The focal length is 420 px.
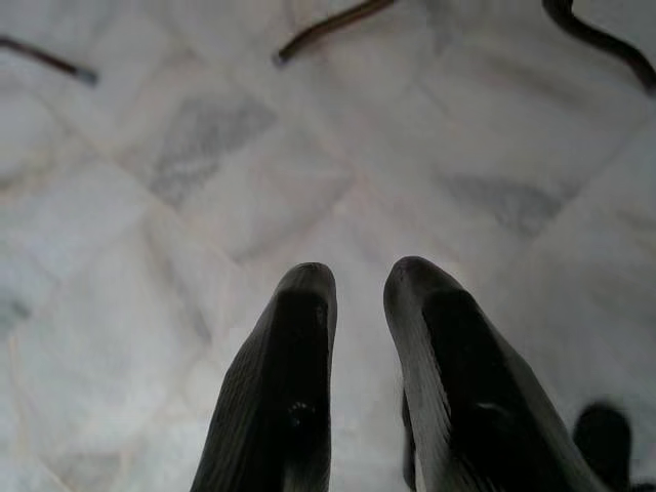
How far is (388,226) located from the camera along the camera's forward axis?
0.705m

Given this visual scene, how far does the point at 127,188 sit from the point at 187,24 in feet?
1.133

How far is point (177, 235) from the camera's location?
746mm

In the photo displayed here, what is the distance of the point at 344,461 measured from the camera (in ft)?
2.032

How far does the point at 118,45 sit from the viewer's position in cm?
82.9

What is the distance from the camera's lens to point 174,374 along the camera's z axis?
0.691 m

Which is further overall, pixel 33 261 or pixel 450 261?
pixel 33 261

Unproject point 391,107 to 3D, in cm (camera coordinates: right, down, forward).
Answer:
(11.0, -26.1, 79.0)

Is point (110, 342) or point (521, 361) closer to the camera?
point (521, 361)

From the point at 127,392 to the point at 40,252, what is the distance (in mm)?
328

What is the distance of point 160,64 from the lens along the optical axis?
0.814 m

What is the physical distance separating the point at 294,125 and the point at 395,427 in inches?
21.21

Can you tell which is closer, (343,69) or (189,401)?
(189,401)

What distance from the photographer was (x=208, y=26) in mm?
815

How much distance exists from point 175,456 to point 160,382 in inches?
4.64

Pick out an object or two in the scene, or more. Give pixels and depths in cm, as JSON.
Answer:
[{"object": "tiled floor", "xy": [206, 154], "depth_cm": 77.2}]

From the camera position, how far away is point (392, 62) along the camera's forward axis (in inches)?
31.75

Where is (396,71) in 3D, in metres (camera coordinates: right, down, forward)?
(0.122, -0.335, 0.804)
